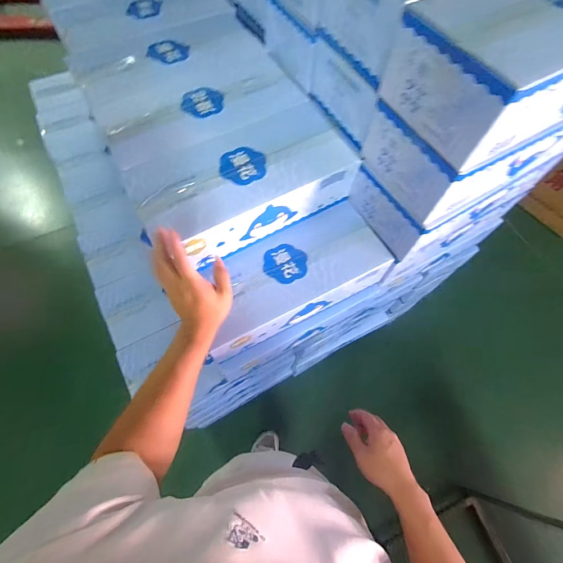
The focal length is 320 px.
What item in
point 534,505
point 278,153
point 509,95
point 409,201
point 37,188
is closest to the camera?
point 509,95

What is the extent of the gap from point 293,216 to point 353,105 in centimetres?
22.4

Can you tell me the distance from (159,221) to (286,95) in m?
0.390

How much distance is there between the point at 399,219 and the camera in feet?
1.948

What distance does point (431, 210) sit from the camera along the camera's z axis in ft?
1.659

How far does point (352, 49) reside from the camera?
0.507 metres

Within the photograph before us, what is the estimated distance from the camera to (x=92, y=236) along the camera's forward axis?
35.48 inches

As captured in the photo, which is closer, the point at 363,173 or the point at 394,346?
the point at 363,173

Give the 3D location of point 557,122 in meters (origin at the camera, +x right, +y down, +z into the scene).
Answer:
(0.411, -0.237, 0.471)

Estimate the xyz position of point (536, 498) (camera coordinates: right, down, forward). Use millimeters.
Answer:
(1282, 1092, 1595)

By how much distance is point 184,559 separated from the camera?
210 mm

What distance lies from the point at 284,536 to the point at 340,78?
66.3 centimetres

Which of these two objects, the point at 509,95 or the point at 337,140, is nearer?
the point at 509,95

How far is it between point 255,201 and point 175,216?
137 millimetres

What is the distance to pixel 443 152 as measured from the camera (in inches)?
17.45

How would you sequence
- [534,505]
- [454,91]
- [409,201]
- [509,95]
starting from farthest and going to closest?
[534,505], [409,201], [454,91], [509,95]

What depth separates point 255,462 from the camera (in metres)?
0.573

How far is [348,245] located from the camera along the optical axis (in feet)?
2.147

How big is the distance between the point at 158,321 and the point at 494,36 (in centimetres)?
83.7

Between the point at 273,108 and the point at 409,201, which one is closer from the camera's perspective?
the point at 409,201

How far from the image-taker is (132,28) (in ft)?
2.479

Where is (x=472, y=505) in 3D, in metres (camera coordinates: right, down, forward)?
(0.807, 0.947, 1.337)

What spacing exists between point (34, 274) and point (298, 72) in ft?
5.077
